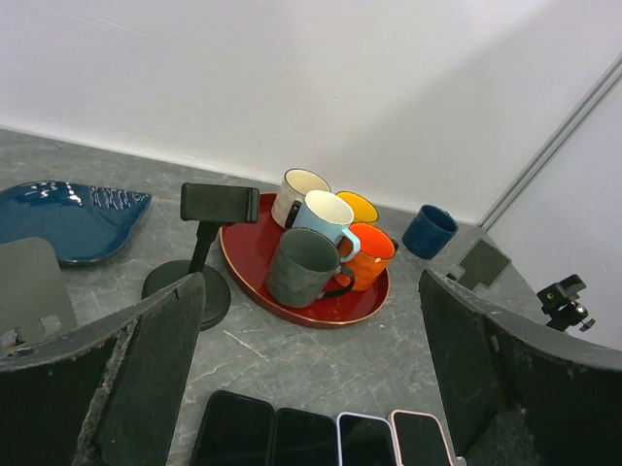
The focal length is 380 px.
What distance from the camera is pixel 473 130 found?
88.3 cm

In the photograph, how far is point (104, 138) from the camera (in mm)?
685

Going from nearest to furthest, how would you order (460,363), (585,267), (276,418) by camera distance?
(460,363), (276,418), (585,267)

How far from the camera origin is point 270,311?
53.8 centimetres

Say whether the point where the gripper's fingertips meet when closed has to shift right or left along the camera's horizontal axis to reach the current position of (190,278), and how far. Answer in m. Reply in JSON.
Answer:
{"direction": "left", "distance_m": 0.044}

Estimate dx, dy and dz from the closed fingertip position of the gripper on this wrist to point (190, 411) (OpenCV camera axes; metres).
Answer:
(-0.132, 0.168, 0.250)

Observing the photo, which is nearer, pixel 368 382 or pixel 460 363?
pixel 460 363

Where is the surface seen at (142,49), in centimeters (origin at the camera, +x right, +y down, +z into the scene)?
(-28.2, -30.0, 60.9)

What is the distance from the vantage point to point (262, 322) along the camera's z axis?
0.523 meters

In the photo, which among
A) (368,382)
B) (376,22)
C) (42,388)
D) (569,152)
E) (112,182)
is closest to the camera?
(42,388)

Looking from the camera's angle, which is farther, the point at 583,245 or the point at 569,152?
the point at 569,152

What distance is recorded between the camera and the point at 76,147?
640 mm

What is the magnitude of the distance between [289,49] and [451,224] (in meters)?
0.478

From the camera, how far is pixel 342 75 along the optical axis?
0.719 m

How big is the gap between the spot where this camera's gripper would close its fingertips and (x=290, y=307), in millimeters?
414

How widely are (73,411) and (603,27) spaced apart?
106.7 cm

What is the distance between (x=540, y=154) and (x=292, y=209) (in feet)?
2.366

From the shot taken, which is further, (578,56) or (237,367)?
(578,56)

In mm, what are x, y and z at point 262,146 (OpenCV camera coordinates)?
(-110, -181, 777)

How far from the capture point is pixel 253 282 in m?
0.567

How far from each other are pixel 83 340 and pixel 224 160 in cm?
72.8

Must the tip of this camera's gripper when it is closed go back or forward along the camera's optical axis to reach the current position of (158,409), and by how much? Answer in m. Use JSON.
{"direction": "back", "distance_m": 0.043}

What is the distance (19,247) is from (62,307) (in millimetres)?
63

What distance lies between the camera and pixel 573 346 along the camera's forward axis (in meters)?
0.076

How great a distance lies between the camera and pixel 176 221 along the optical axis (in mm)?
604

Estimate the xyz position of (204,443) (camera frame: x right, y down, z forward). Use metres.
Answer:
(-0.111, 0.207, 0.374)

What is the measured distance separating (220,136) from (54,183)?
1.004 feet
